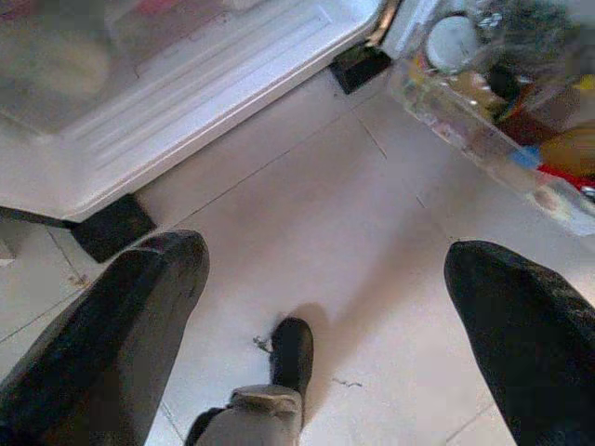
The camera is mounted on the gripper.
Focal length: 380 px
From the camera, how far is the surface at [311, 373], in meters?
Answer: 0.613 m
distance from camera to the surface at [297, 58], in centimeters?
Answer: 56.8 cm
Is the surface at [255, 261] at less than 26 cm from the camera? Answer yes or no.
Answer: no
